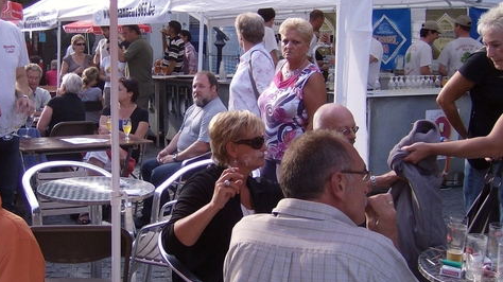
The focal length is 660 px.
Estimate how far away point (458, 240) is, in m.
2.279
